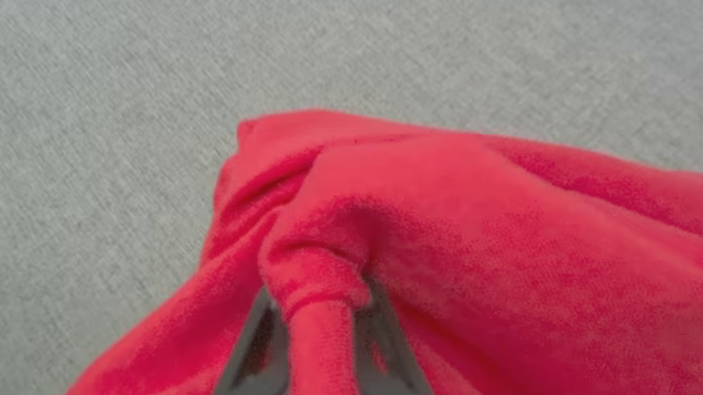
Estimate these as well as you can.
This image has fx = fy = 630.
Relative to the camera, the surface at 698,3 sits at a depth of 11.1 inches.
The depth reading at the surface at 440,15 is 11.0 inches.
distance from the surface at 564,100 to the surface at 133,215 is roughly 6.9 inches
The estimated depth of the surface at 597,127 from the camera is 9.7 inches.
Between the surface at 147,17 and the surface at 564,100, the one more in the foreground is the surface at 564,100.
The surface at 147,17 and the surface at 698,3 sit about 9.6 inches from each other.
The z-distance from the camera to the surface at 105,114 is 10.5 inches.
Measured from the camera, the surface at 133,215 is 9.6 inches away.
